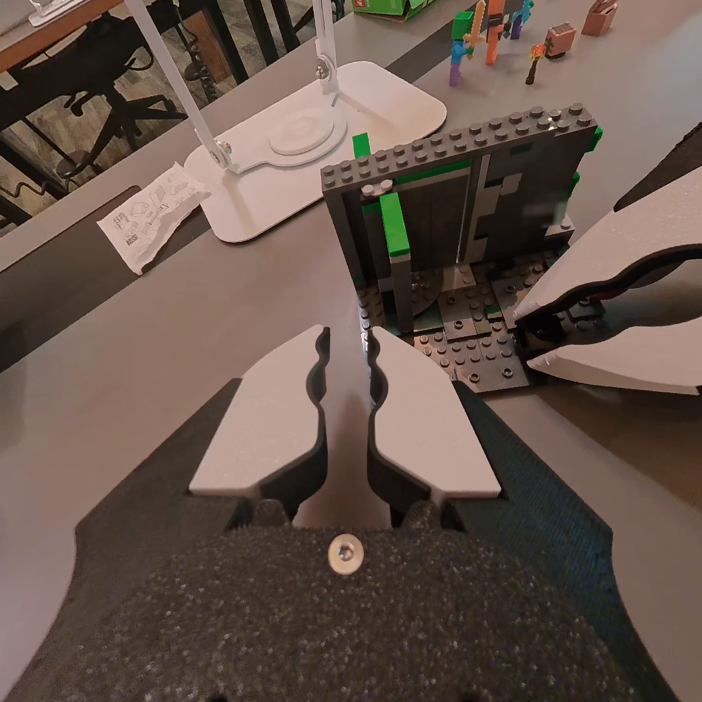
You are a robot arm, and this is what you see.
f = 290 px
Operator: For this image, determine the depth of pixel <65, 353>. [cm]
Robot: approximately 23.1 cm
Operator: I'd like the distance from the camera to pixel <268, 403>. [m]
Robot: approximately 0.084 m
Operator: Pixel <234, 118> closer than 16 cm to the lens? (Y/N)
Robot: N
